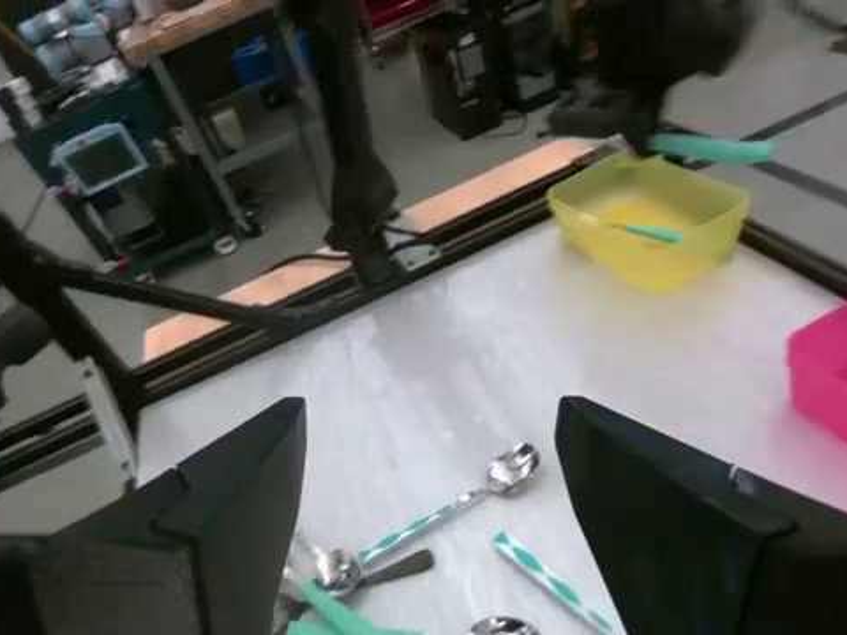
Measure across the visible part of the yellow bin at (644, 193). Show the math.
Physical size ≈ 20.5 cm
Opposite edges: (555, 186), (731, 253)
Size in pixels = √((731 − 555)² + (253 − 186)²) = 188 px
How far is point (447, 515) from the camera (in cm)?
48.9
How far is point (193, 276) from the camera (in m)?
2.778
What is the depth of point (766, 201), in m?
1.914
